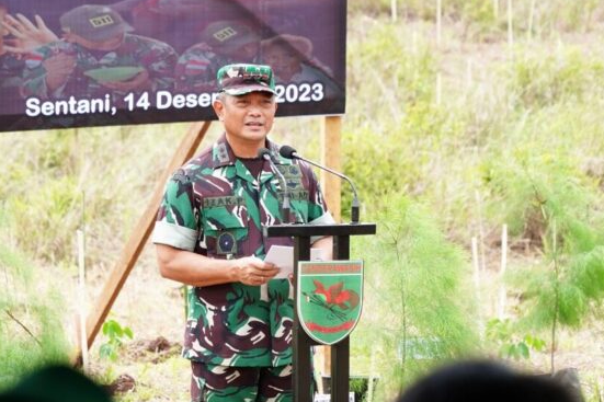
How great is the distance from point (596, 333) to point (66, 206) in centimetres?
565

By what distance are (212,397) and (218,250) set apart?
1.65 feet

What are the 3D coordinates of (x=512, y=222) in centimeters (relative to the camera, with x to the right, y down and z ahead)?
(124, 13, 1787)

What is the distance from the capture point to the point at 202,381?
34.0ft

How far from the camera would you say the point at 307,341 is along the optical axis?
9870 millimetres

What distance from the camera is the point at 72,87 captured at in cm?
1316

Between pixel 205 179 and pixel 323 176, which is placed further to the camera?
pixel 323 176

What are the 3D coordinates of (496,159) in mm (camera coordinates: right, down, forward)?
(1433, -308, 22406)

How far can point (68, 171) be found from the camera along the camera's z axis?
79.4ft

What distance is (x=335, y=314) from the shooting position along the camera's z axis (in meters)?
9.81

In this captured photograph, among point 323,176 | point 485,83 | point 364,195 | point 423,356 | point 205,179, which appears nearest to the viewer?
point 205,179

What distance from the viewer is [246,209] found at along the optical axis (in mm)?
10342

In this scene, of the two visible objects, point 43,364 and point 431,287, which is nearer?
point 43,364

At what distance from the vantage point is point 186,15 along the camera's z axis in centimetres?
1338

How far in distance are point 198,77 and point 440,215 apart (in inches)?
363

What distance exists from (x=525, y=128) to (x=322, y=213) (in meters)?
14.9

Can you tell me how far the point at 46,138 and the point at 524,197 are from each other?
29.7 ft

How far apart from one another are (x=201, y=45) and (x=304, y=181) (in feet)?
9.54

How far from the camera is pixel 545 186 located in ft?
51.2

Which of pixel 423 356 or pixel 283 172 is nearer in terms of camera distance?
pixel 283 172

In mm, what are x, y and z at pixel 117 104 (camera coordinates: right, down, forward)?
(-808, -423, 13258)

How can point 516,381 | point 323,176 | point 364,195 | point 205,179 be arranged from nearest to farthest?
point 516,381 < point 205,179 < point 323,176 < point 364,195

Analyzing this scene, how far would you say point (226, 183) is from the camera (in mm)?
10341
